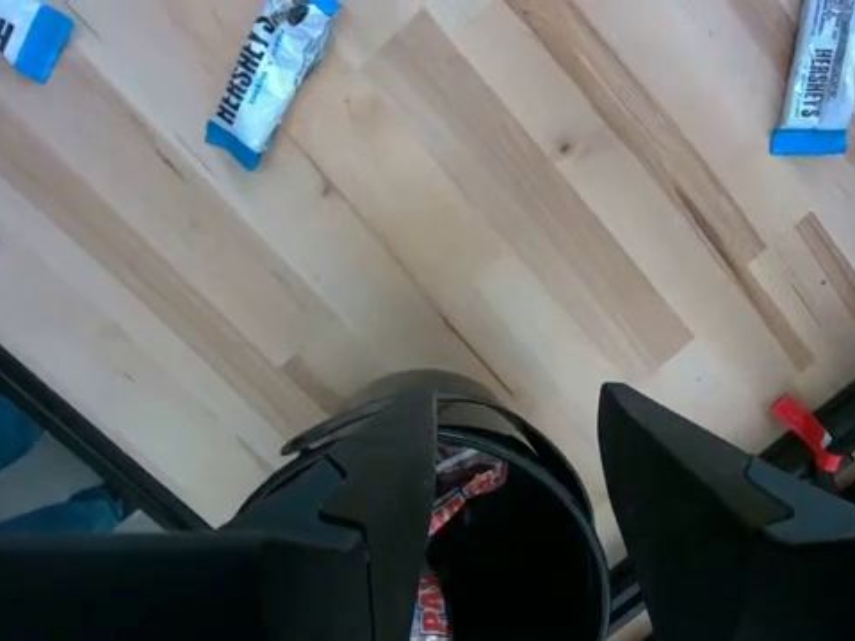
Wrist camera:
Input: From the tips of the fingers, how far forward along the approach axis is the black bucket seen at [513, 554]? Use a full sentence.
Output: The forward distance from the fingertips along the gripper's axis to the black bucket seen at [513, 554] is 12.3 centimeters.
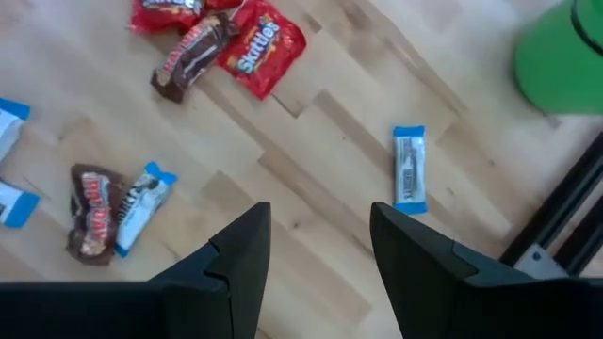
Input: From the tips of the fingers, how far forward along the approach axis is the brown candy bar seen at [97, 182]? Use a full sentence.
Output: The forward distance from the fingertips along the gripper's axis to the brown candy bar seen at [97, 182] is 13.9 centimeters.
